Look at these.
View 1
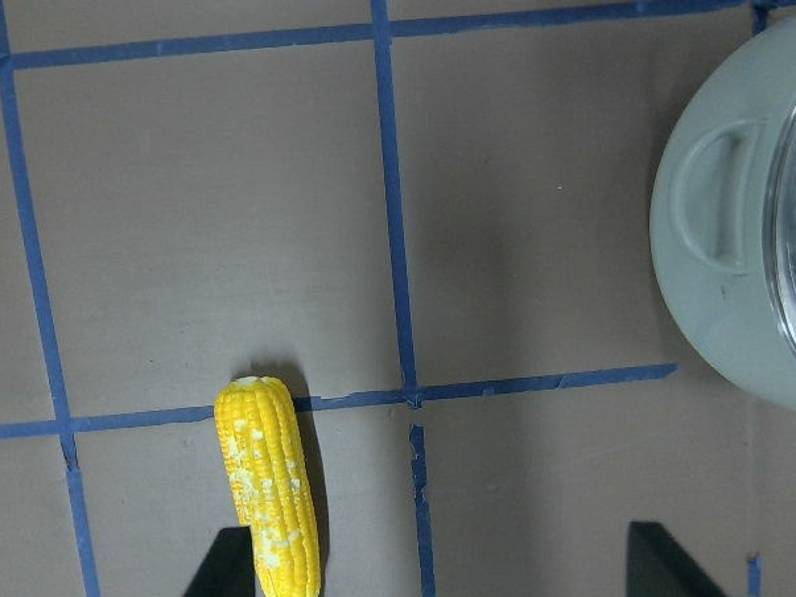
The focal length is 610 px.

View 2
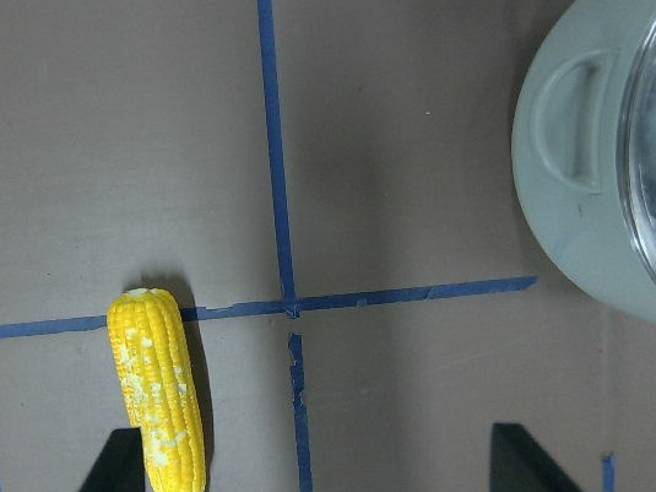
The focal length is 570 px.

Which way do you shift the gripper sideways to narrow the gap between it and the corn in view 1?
left
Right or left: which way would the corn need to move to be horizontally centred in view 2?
right
